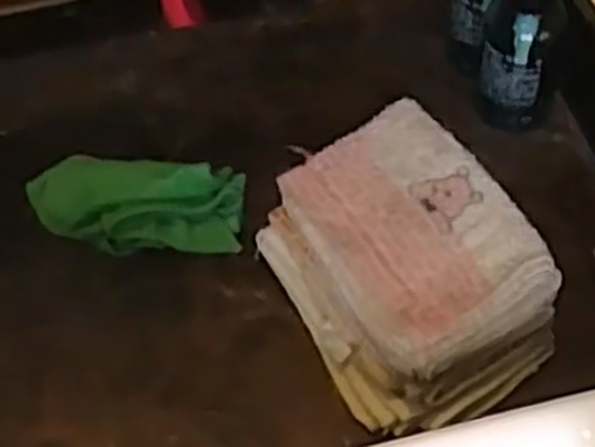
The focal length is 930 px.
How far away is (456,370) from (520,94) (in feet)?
0.809

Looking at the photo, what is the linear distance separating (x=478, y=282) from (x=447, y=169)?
8.2 cm

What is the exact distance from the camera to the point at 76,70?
815 mm

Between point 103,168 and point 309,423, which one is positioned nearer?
point 309,423

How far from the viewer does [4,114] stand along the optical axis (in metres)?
0.787

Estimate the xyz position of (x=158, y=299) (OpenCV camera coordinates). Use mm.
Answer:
(-102, 54, 687)

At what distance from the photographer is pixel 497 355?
22.73 inches

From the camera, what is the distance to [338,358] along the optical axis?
0.616 metres

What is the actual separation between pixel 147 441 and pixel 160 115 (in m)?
0.283

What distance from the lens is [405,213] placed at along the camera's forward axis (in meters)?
0.590

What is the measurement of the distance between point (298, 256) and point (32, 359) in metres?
0.199

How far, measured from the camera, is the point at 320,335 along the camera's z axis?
628 millimetres

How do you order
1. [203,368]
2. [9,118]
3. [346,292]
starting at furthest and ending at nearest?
[9,118], [203,368], [346,292]

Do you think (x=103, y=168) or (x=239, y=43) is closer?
(x=103, y=168)

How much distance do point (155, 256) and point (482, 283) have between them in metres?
0.260

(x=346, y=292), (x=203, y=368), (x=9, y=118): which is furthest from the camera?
(x=9, y=118)

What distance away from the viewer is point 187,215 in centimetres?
68.1

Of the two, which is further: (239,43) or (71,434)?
(239,43)

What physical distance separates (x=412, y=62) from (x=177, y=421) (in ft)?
1.196

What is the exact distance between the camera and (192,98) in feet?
2.551

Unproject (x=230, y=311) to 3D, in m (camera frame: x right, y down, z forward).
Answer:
(-0.047, 0.062, 0.667)

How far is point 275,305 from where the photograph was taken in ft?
2.193

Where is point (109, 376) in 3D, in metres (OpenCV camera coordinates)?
(-0.129, 0.103, 0.649)
